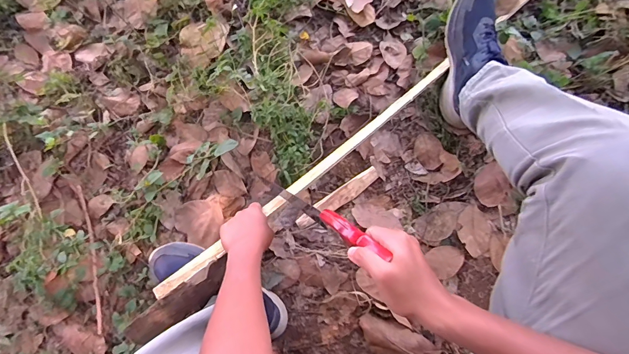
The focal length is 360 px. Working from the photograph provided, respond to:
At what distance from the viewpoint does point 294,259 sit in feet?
2.542

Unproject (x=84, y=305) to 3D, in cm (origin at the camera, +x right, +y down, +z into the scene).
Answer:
(-50.0, 28.0, 78.3)

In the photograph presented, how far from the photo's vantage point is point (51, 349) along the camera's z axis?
0.762 m

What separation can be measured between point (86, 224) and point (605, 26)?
126.4 cm

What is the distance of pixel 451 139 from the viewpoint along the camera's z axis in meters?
0.817

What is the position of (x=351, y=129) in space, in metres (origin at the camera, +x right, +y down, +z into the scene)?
(0.088, -0.114, 0.853)

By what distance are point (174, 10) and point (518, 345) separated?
105.4 cm

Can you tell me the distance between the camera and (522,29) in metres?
0.856

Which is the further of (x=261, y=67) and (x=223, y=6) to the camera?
(x=223, y=6)

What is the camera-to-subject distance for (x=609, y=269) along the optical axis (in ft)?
1.148

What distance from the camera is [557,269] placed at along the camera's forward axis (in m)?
0.391

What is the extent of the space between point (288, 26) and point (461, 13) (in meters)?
0.425

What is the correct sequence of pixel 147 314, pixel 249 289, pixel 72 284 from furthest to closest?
1. pixel 72 284
2. pixel 147 314
3. pixel 249 289

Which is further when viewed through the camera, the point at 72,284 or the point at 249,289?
the point at 72,284

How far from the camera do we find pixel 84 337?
76.0cm

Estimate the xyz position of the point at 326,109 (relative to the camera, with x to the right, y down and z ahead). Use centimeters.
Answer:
(2.9, -16.1, 85.4)

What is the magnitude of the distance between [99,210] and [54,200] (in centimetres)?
10.4

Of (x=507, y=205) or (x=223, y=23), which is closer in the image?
(x=507, y=205)

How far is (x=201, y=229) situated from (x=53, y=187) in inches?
15.17

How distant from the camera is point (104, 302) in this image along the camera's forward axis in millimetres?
784

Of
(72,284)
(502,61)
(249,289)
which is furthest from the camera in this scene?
(72,284)

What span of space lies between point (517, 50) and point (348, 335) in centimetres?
72.4

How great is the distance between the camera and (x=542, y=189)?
1.373ft
